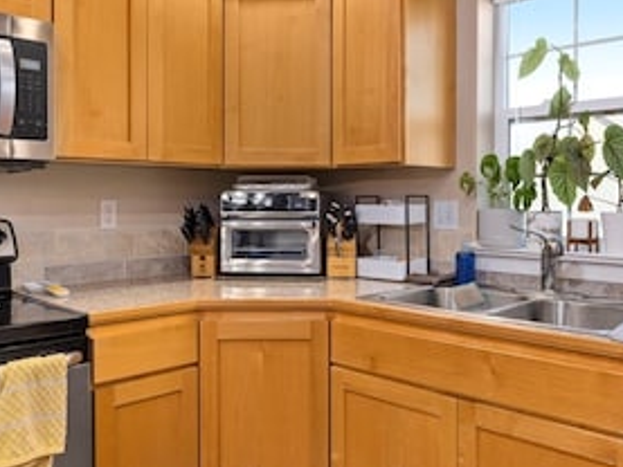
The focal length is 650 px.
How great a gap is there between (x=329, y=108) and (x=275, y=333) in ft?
2.99

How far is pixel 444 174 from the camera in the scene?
2531 millimetres

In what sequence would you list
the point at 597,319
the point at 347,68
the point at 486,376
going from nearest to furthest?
the point at 486,376 → the point at 597,319 → the point at 347,68

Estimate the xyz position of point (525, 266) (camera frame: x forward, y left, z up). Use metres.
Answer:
(2.25, -0.75, -0.11)

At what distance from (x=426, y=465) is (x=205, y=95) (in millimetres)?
1515

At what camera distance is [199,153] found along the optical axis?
248 centimetres

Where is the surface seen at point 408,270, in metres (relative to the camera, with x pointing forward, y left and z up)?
(2.46, -0.37, -0.13)

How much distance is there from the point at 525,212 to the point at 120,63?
1494 mm

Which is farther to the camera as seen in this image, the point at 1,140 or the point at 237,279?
the point at 237,279

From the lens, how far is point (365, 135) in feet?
7.89

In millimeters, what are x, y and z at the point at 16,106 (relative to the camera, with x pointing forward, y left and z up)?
(1965, 857, 379)

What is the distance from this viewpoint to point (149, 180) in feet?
8.81

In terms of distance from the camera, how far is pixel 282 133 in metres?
2.53

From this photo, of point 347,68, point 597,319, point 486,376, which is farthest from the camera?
point 347,68

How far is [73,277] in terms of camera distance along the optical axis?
8.09 feet

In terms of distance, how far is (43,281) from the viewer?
238 centimetres

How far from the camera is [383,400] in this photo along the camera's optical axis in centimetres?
194

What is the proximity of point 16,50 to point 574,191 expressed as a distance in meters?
1.79

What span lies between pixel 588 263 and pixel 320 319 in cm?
89

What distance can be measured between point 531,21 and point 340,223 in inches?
41.8

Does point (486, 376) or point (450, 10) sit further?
point (450, 10)

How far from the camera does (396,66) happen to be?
2.29m
